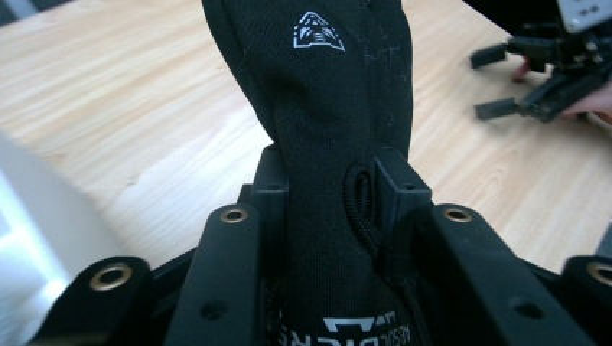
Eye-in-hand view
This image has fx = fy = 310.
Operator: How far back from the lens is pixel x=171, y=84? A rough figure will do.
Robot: about 13 inches
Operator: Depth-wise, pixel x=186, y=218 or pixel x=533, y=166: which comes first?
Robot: pixel x=186, y=218
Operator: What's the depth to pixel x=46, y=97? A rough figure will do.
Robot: about 12 inches
